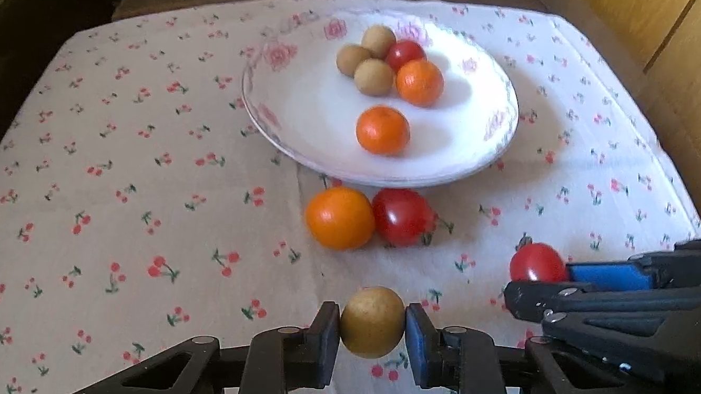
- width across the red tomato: 3 centimetres
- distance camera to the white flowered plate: 24 centimetres
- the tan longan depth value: 14 centimetres
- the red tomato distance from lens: 20 centimetres
